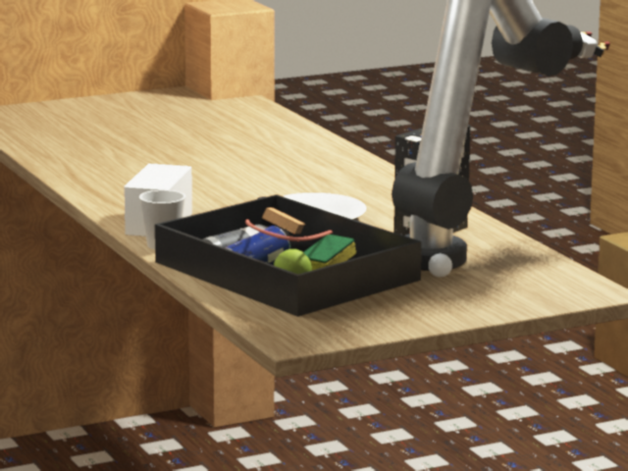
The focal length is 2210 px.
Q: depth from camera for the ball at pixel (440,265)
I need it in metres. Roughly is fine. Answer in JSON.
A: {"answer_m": 4.0}
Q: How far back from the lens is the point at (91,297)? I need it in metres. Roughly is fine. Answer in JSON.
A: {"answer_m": 5.5}
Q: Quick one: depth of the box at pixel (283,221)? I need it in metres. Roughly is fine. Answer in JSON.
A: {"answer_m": 4.1}
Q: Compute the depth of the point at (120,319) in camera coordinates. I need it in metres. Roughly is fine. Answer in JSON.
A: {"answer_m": 5.5}
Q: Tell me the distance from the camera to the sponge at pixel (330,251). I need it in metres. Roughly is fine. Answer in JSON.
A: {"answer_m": 4.0}
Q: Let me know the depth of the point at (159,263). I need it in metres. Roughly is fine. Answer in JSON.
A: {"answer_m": 4.1}
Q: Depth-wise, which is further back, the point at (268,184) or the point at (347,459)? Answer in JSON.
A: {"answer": "point at (347,459)"}
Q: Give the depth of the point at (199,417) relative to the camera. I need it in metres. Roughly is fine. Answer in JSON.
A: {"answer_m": 5.6}
